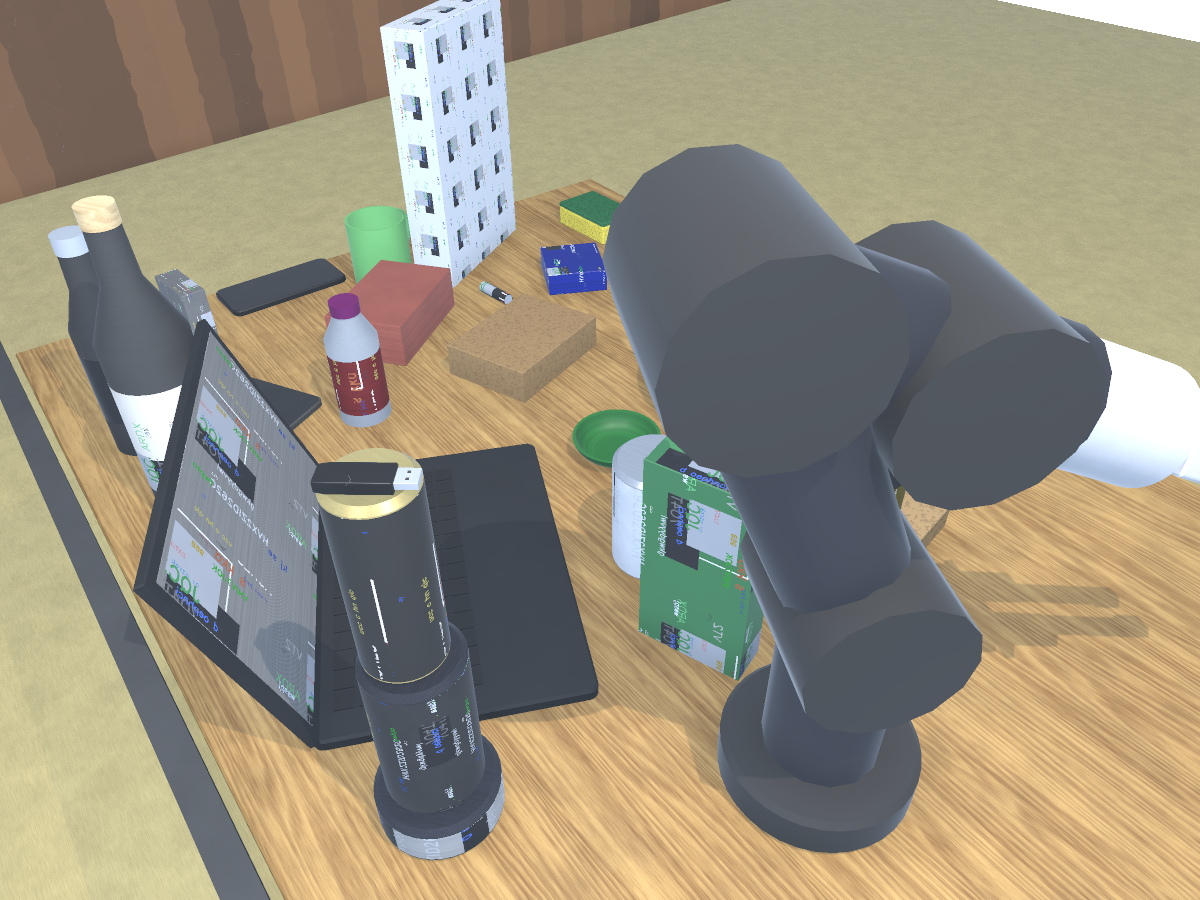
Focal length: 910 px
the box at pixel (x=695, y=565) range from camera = 26 inches.
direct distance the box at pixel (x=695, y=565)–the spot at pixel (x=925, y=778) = 9 inches.
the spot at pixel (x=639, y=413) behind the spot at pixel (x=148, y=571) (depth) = 16 inches.
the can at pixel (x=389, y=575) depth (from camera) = 18 inches.
